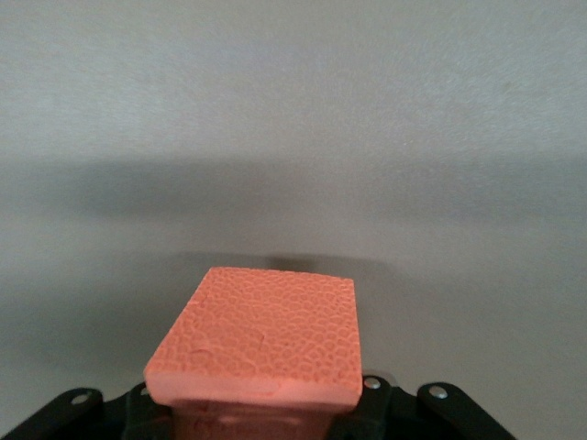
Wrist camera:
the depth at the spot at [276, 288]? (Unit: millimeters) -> About 144 millimeters.
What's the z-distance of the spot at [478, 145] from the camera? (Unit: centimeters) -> Estimated at 17 centimeters.
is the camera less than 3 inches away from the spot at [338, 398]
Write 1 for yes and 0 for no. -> 0
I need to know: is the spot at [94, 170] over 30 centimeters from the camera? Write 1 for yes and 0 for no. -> 0
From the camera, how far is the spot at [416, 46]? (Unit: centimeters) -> I'd say 16 centimeters.
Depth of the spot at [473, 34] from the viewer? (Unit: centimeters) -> Depth: 16 centimeters.
